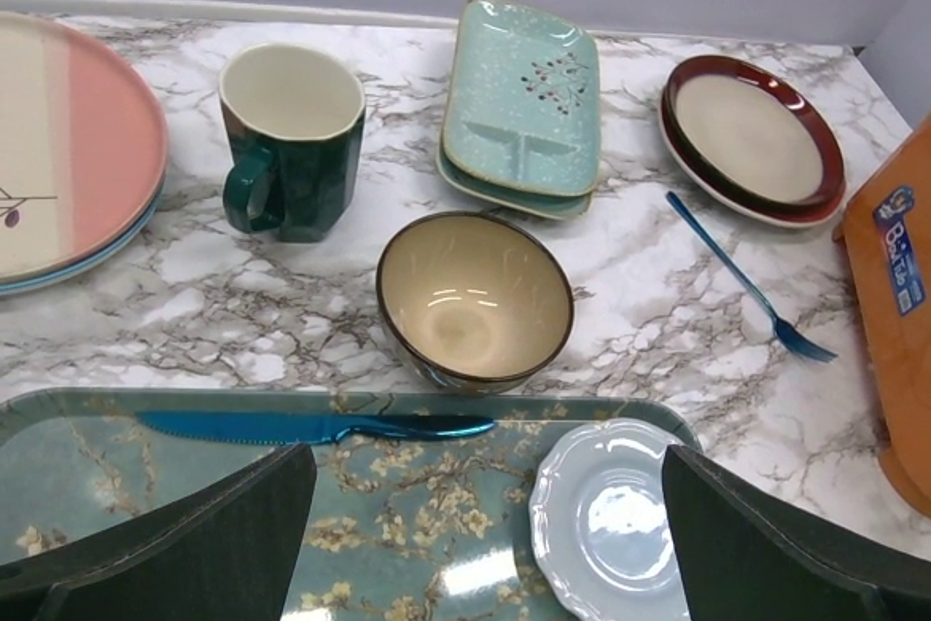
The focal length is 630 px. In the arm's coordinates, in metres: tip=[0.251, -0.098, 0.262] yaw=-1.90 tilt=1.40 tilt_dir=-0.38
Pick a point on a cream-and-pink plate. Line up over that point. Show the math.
Cream-and-pink plate: at (83, 123)
Spot straight below the gripper: (388, 618)
Gap right in the picture ≈ -0.238 m
Gap up in the picture ≈ 0.301 m
Picture right, in the arm's axes = (cos(yaw), sin(yaw)) = (cos(-1.90), sin(-1.90)) = (-0.323, -0.946)
Picture up, in the arm's axes = (-sin(yaw), cos(yaw)) = (0.946, -0.323)
Move = gap right × picture right + gap up × picture up = -0.238 × (-0.323, -0.946) + 0.301 × (0.946, -0.323) = (0.362, 0.128) m
New position = tip + move = (0.251, -0.098) + (0.362, 0.128) = (0.613, 0.030) m
Distance to move = √(0.362² + 0.128²) = 0.384 m
Lined up already (within 0.02 m)? 0.384 ≥ 0.02, so no
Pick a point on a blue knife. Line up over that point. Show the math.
Blue knife: at (271, 429)
Spot straight below the gripper: (388, 618)
Gap right in the picture ≈ -0.082 m
Gap up in the picture ≈ 0.106 m
Picture right, in the arm's axes = (cos(yaw), sin(yaw)) = (cos(-1.90), sin(-1.90)) = (-0.323, -0.946)
Picture up, in the arm's axes = (-sin(yaw), cos(yaw)) = (0.946, -0.323)
Move = gap right × picture right + gap up × picture up = -0.082 × (-0.323, -0.946) + 0.106 × (0.946, -0.323) = (0.127, 0.043) m
New position = tip + move = (0.251, -0.098) + (0.127, 0.043) = (0.378, -0.055) m
Distance to move = √(0.127² + 0.043²) = 0.134 m
Lined up already (within 0.02 m)? 0.134 ≥ 0.02, so no
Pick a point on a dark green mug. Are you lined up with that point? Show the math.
Dark green mug: at (292, 102)
Spot straight below the gripper: (388, 618)
Gap right in the picture ≈ -0.095 m
Gap up in the picture ≈ 0.272 m
Picture right, in the arm's axes = (cos(yaw), sin(yaw)) = (cos(-1.90), sin(-1.90)) = (-0.323, -0.946)
Picture up, in the arm's axes = (-sin(yaw), cos(yaw)) = (0.946, -0.323)
Move = gap right × picture right + gap up × picture up = -0.095 × (-0.323, -0.946) + 0.272 × (0.946, -0.323) = (0.288, 0.002) m
New position = tip + move = (0.251, -0.098) + (0.288, 0.002) = (0.539, -0.096) m
Distance to move = √(0.288² + 0.002²) = 0.288 m
Lined up (within 0.02 m)? 0.288 ≥ 0.02, so no
